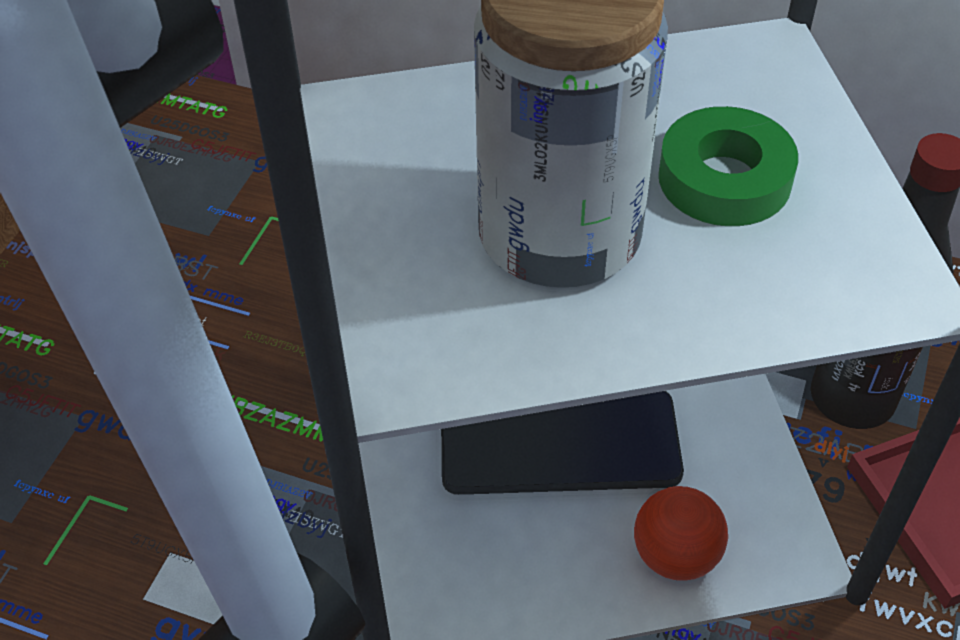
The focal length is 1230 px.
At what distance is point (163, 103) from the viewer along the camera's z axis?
1073 millimetres

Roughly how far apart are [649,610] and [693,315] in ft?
0.854

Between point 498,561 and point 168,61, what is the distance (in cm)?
42.6

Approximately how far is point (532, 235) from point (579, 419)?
30.9cm

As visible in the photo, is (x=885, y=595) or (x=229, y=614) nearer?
(x=229, y=614)

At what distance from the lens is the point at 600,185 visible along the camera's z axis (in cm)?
52.8

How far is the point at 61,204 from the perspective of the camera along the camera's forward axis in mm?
365

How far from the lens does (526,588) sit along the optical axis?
77.0 centimetres

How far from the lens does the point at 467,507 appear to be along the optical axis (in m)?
0.807

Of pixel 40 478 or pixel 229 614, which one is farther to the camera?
pixel 40 478

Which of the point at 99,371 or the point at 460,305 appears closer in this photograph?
the point at 99,371

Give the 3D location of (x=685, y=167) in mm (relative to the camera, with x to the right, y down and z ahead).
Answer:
(101, -75, 607)

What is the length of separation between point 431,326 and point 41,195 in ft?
0.780

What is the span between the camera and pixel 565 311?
1.887 ft

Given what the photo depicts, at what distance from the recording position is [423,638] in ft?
2.460

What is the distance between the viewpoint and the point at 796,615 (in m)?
0.761

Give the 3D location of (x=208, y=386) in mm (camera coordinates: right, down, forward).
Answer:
(-97, 24, 442)
